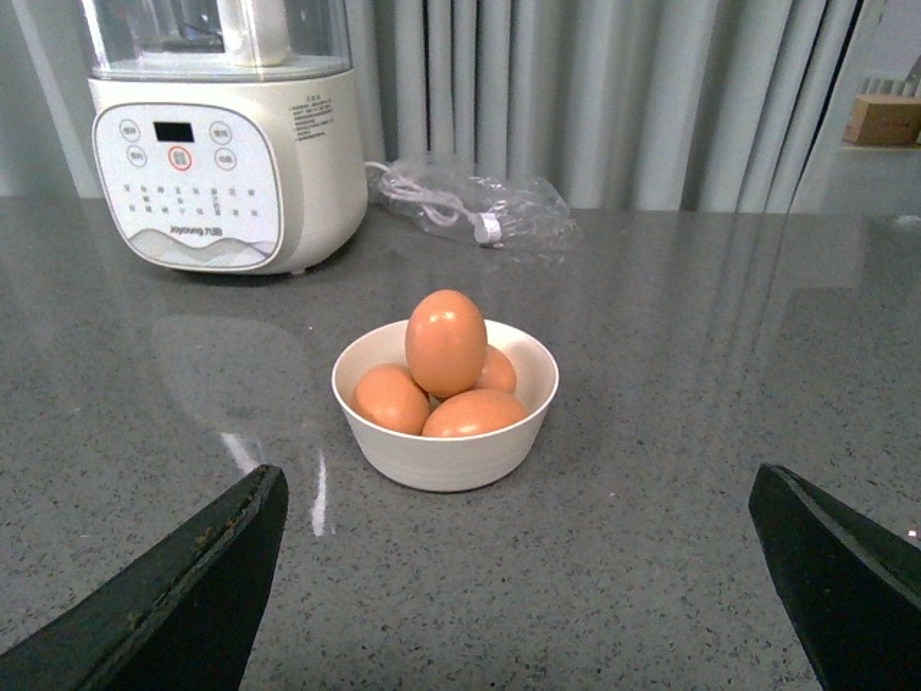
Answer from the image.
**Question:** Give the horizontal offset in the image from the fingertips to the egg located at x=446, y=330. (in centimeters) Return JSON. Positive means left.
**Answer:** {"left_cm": 1.6}

